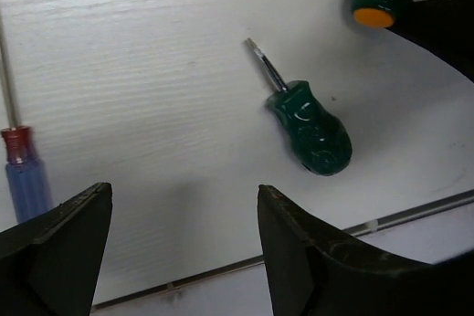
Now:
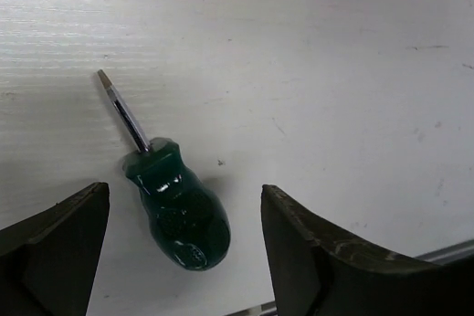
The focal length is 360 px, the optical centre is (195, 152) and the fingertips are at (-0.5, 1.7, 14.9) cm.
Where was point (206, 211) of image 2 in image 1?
[330, 130]
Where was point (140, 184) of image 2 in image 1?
[283, 113]
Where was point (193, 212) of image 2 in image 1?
[321, 131]
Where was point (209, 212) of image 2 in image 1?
[333, 130]
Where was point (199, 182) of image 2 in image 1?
[322, 110]
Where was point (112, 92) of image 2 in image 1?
[257, 52]
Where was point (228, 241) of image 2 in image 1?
[350, 151]
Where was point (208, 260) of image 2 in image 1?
[334, 167]
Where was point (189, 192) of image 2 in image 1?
[317, 116]
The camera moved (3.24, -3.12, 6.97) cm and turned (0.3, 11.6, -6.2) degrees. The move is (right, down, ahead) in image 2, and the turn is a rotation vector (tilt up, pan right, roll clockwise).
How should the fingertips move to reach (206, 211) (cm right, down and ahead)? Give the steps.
Match in image 1: (330, 130)
Lens distortion: small
With the camera's turn undone = (330, 130) rotated by (-0.3, -11.6, 6.2) degrees = (253, 143)
Disparity in y = 143 − 211 = -68 px
Pixels from centre = 143 − 152 = -9 px
Depth = (focal length × move down − pixels from centre × move ahead) ÷ disparity = (360 × (-3.12) − (-9) × 6.97) ÷ (-68) = (-1123.2 − (-62.73)) ÷ (-68) = -1060.47 ÷ (-68) = 15.6 cm
Right of the camera = (x − centre x) × depth ÷ focal length = (206 − 195) × 15.6 ÷ 360 = 0.5 cm
Down from the camera = (y − centre y) × depth ÷ focal length = (211 − 152) × 15.6 ÷ 360 = 2.6 cm
From the fingertips = (right, down, depth) − fingertips = (0.5, 2.6, 15.6) − (-0.5, 1.7, 14.9) = (1.0, 0.9, 0.7) cm
If I closed now, would that point be between the fingertips? maybe
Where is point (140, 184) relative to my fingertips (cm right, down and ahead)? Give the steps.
Match in image 1: (283, 113)
Lens distortion: small
With the camera's turn undone = (283, 113) rotated by (-0.3, -11.6, 6.2) degrees = (212, 122)
Disparity in x = 212 − 140 = 72 px
Pixels from centre = 212 − 195 = 17 px
Depth = (focal length × move right − pixels from centre × move ahead) ÷ disparity = (360 × 3.24 − 17 × 6.97) ÷ 72 = (1166.4 − 118.49) ÷ 72 = 1047.91 ÷ 72 = 14.6 cm
Right of the camera = (x − centre x) × depth ÷ focal length = (140 − 195) × 14.6 ÷ 360 = -2.2 cm
Down from the camera = (y − centre y) × depth ÷ focal length = (184 − 152) × 14.6 ÷ 360 = 1.3 cm
From the fingertips = (right, down, depth) − fingertips = (-2.2, 1.3, 14.6) − (-0.5, 1.7, 14.9) = (-1.7, -0.4, -0.3) cm
If I closed now, would that point be between the fingertips? yes
